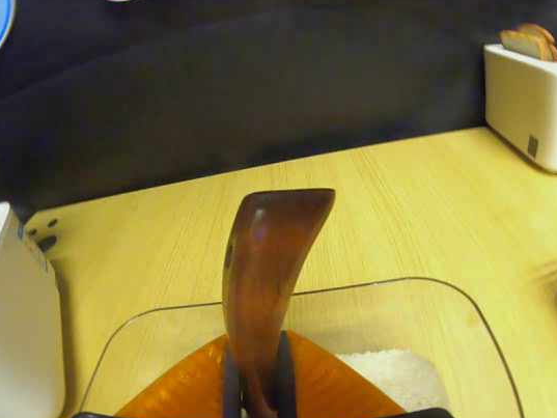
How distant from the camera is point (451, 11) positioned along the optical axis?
34.9 centimetres

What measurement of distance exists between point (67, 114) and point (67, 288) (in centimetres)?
27.2

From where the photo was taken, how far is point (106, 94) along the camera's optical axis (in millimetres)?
371

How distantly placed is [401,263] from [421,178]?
0.17 m

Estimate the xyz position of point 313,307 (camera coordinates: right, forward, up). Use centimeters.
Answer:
(3.5, 30.4, -10.6)

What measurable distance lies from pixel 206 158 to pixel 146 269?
22.1 centimetres

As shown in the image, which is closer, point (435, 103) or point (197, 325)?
point (197, 325)

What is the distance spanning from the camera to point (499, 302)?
25.2cm

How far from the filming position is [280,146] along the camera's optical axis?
0.51 meters

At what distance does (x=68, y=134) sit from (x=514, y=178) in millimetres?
639

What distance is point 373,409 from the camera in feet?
0.27

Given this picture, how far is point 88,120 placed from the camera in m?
0.39

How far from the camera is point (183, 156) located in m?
0.50

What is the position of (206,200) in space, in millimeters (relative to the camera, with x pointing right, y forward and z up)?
(-106, 484, 14)

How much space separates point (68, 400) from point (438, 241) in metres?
0.43

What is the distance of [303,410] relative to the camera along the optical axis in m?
0.08

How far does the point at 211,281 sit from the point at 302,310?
4.37 inches

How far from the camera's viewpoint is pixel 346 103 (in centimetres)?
45.8

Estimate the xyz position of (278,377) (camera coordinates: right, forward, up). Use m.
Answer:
(0.001, 0.104, -0.068)

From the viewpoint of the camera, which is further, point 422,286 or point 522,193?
point 522,193

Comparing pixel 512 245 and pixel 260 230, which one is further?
pixel 512 245

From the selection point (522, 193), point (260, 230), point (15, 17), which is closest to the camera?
point (260, 230)

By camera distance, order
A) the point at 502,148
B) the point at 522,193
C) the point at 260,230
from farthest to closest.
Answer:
the point at 502,148, the point at 522,193, the point at 260,230
